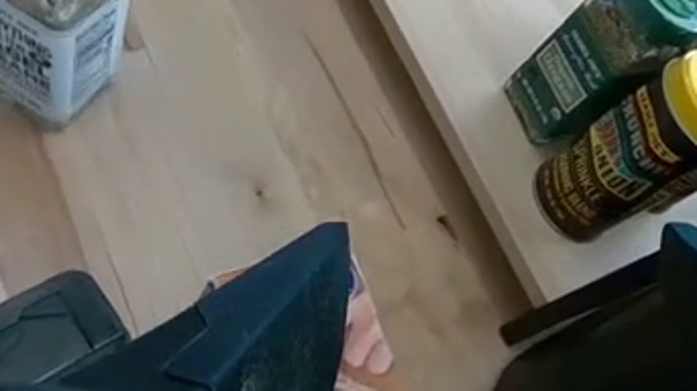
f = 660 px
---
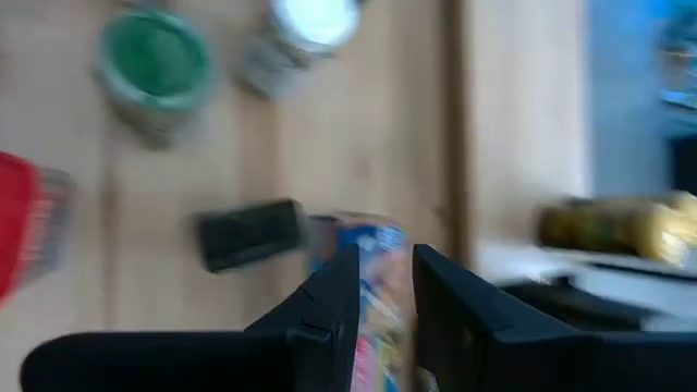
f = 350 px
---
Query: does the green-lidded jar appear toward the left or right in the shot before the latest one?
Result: right
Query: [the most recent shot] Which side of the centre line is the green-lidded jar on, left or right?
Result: left
